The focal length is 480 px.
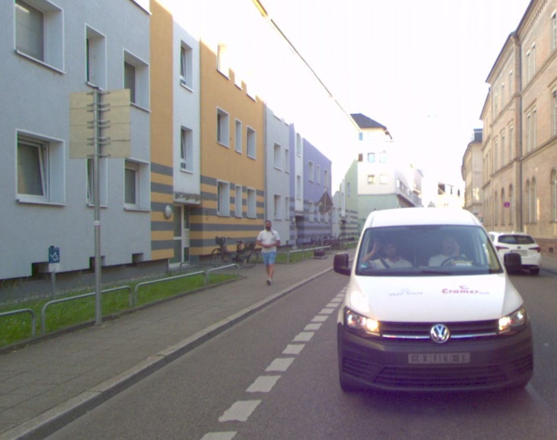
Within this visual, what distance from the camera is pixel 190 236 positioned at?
18057 mm

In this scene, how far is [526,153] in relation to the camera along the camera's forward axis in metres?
27.3

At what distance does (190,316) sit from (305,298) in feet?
10.5

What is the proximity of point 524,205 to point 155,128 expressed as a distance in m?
22.8

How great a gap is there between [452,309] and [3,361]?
5.28 m

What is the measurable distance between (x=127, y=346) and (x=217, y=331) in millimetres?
1366

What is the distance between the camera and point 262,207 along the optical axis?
24.3 m

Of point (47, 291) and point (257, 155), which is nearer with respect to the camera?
point (47, 291)

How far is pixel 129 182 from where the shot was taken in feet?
48.6

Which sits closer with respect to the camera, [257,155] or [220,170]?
[220,170]

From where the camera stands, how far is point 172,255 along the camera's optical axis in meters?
15.8

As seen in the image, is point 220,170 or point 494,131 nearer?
point 220,170

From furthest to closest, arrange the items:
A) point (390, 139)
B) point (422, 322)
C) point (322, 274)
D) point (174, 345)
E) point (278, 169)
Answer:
point (390, 139) > point (278, 169) > point (322, 274) > point (174, 345) > point (422, 322)

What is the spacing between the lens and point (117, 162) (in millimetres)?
7759

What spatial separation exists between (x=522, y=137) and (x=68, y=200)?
26.3m

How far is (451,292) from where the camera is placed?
431 centimetres

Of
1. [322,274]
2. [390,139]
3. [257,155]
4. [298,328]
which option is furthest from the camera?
[390,139]

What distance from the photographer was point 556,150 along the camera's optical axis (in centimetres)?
2120

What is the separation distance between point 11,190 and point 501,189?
105 ft

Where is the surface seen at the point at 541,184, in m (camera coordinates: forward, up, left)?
(23.86, 1.93, -14.37)

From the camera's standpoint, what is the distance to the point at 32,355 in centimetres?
684

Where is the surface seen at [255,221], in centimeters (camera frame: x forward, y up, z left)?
(2336, -9, 78)

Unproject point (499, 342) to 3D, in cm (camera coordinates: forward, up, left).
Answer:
(371, -102, -186)
